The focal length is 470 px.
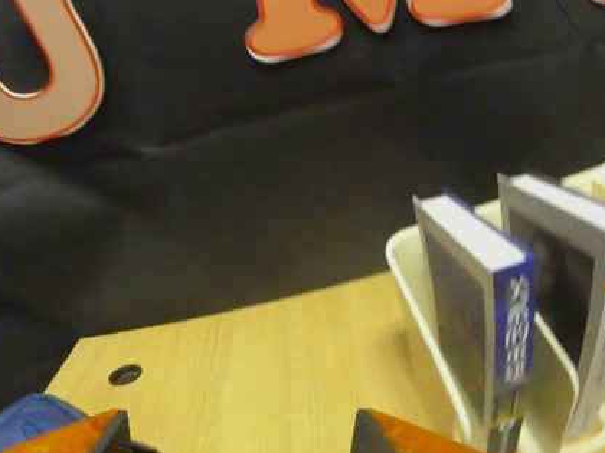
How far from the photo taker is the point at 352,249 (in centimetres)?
71.2

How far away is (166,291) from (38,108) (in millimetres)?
373

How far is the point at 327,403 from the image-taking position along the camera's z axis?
448 millimetres

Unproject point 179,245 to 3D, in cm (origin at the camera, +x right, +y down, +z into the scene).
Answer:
(-18.1, 3.2, 66.3)

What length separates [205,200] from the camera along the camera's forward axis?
2.078 feet

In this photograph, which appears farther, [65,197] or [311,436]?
[65,197]

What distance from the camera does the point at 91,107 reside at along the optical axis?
532 mm

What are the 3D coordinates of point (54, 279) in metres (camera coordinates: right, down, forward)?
(-0.396, 0.102, 0.660)

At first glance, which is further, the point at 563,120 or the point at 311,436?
the point at 563,120

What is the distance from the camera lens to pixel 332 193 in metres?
0.660

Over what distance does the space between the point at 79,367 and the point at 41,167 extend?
0.342 meters

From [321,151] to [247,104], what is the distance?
12.7cm

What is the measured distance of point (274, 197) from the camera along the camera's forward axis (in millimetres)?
649

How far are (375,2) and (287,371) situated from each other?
518mm

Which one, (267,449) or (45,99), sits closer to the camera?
(267,449)

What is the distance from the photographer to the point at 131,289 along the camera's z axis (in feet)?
2.263

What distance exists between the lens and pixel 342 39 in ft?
1.762
